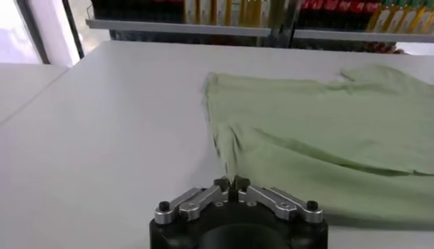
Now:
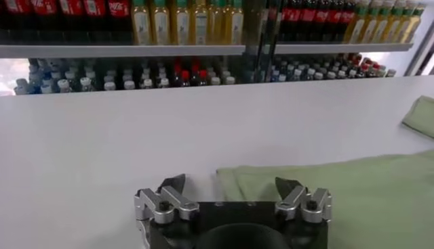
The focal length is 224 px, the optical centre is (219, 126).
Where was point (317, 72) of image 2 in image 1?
hidden
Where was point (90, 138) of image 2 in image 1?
[153, 57]
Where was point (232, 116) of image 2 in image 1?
[229, 57]
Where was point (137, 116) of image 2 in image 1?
[176, 52]
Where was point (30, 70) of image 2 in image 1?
[111, 38]
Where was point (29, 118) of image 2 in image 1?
[125, 48]
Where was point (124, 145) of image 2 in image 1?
[168, 61]
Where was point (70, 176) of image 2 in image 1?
[144, 68]
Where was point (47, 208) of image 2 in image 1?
[135, 74]
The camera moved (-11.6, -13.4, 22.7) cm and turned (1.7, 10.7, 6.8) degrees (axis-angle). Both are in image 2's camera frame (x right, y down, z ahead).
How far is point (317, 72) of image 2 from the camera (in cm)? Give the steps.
In image 1: hidden, so can't triangulate
Estimated depth: about 109.3 cm
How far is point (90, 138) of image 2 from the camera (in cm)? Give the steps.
In image 1: (153, 57)
Lens distortion: small
With the camera's turn undone = (153, 57) rotated by (-1.7, -10.7, -6.8) degrees = (97, 70)
Disparity in y = 70 - 138 = -68 px
Pixels from centre = 70 - 126 = -56 px
Depth = (focal length * move down - pixels from centre * move ahead) / disparity = (224 * (-13.4) - (-56) * 22.7) / (-68) = (-3001.6 - (-1271.2)) / (-68) = -1730.4 / (-68) = 25.4 cm
